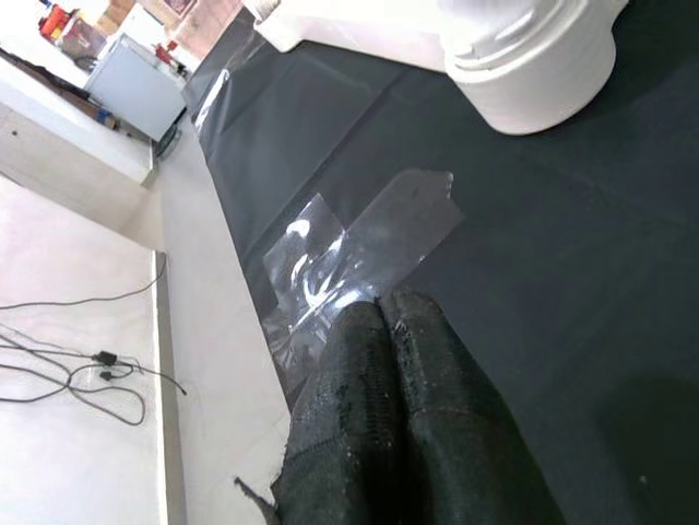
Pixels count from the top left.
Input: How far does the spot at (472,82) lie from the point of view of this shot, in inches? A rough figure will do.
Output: 6
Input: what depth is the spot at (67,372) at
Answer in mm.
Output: 1184
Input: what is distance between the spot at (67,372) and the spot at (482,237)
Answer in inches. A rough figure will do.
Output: 53
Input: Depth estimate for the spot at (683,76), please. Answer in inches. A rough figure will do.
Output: 6
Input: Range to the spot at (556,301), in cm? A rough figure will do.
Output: 14
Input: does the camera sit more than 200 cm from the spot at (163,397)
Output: no
